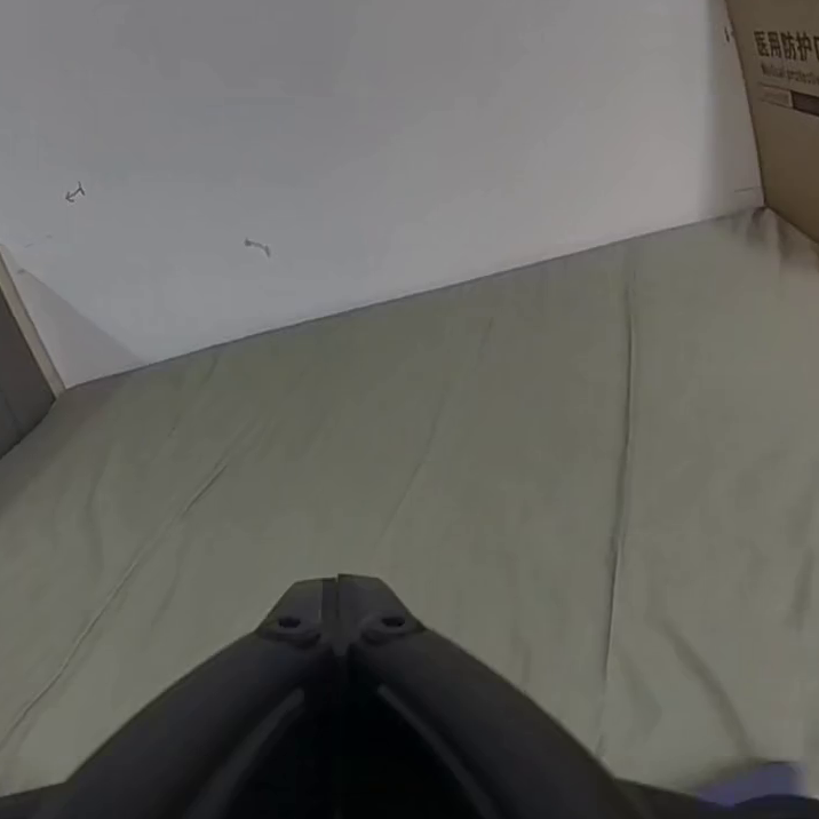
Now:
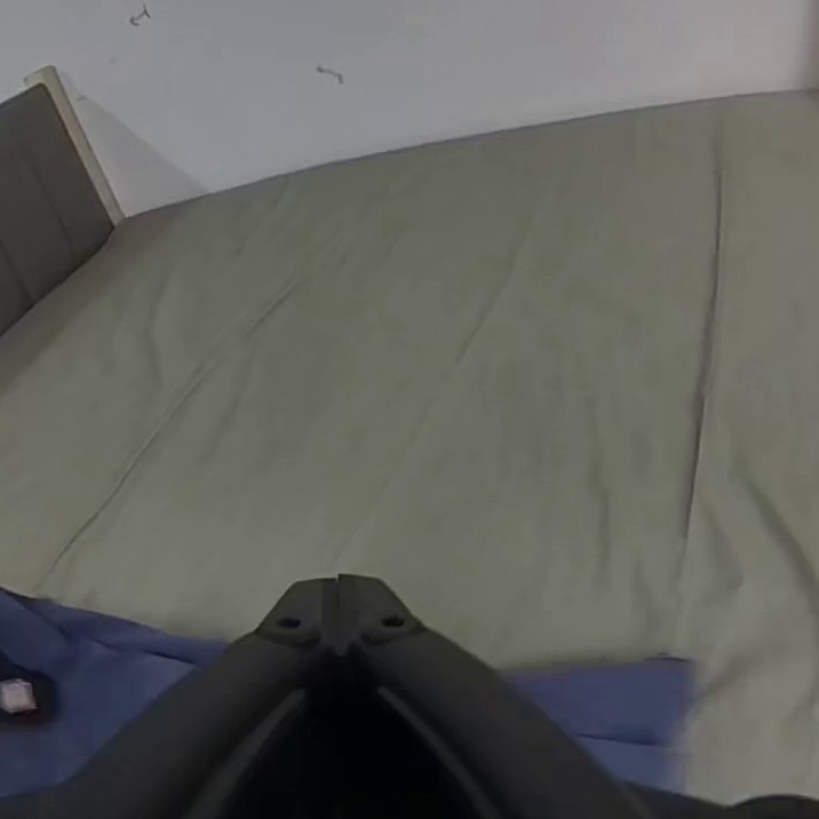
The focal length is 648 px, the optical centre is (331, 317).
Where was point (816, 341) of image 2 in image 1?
[725, 476]
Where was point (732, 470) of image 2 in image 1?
[647, 614]
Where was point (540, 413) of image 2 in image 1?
[463, 577]
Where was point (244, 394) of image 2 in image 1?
[183, 571]
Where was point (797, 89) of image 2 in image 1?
[704, 219]
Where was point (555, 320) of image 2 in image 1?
[475, 484]
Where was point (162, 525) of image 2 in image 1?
[111, 701]
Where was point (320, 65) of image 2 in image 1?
[248, 238]
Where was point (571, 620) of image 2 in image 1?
hidden
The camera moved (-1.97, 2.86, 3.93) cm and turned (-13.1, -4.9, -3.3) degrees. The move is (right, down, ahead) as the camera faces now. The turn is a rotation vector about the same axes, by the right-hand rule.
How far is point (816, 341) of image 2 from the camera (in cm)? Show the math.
Same point in image 1: (725, 476)
Lens distortion: too large to triangulate
Estimated depth ≈ 43.2 cm
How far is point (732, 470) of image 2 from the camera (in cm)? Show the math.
Same point in image 1: (647, 614)
Lens distortion: too large to triangulate
Estimated depth ≈ 37.2 cm
